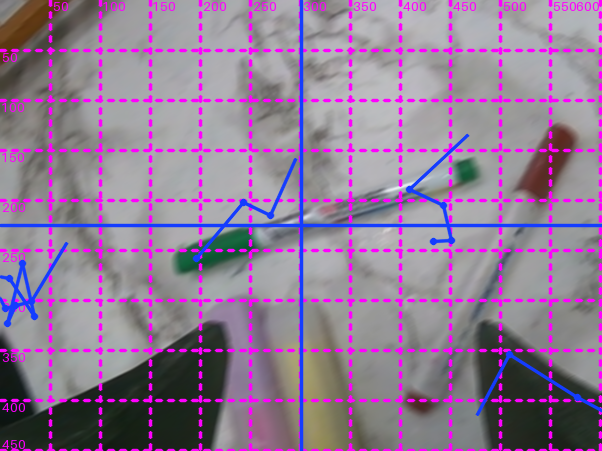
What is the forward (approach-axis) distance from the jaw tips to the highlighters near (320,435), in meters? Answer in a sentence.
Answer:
The forward distance from the fingertips along the approach axis to the highlighters near (320,435) is 0.014m.
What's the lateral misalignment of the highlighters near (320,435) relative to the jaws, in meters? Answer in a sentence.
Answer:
Seen from the wrist camera, the highlighters near (320,435) are offset from the fingertips by 0.015m left.
